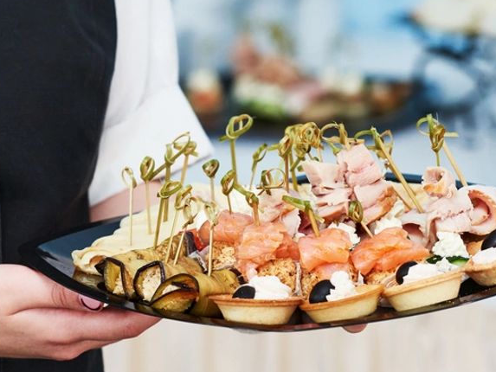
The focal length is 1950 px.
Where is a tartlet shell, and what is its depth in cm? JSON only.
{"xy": [258, 310], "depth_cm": 111.8}
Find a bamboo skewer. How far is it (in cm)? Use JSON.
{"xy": [390, 163], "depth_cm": 124.0}
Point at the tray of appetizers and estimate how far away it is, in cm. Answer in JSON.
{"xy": [313, 235], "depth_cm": 121.3}
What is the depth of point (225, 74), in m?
2.608
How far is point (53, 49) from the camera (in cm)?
128.6
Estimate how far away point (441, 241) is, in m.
1.189
